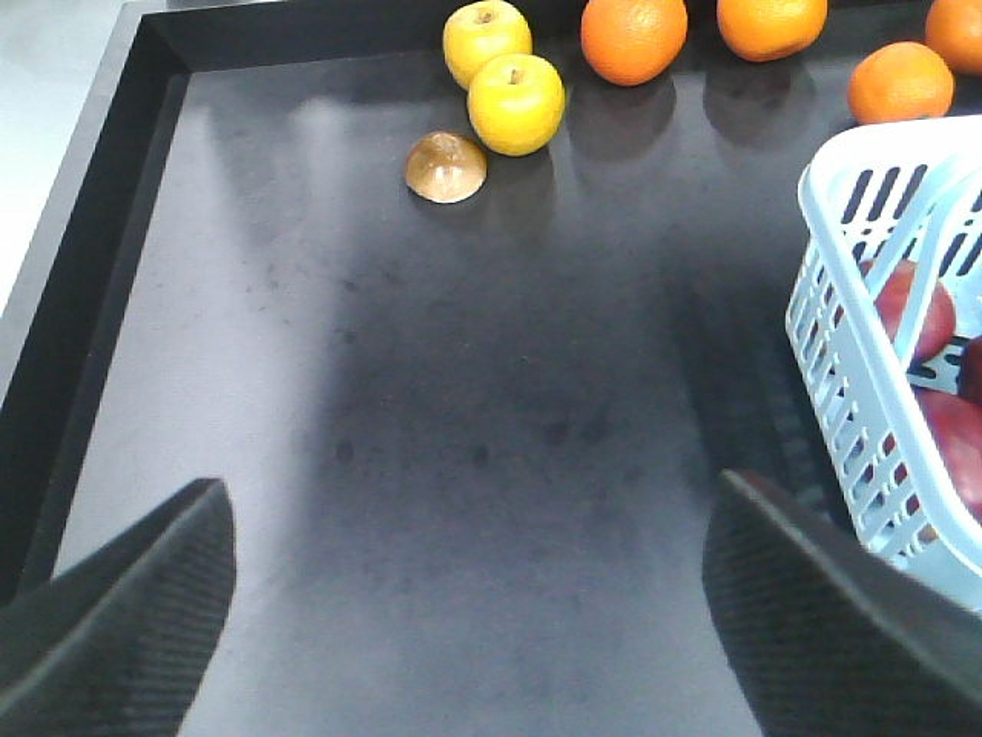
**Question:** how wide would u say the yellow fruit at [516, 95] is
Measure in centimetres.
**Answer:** 7.7 cm

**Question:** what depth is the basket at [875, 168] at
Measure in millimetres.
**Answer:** 447 mm

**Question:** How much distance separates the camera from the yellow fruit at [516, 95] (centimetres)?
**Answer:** 60.8 cm

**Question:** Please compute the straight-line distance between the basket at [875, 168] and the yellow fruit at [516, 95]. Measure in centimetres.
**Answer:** 27.3 cm

